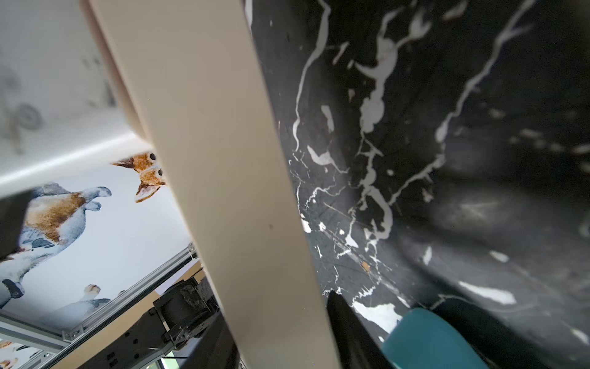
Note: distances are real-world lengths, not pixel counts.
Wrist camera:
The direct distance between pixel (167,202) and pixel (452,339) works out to 25.8 inches.
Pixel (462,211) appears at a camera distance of 2.8 inches.
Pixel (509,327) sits 3.1 inches from the camera.
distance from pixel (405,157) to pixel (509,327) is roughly 2.8 inches
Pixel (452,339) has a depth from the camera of 3.5 inches.
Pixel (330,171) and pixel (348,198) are 0.6 inches apart.
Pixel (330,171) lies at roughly 4.2 inches from the camera.
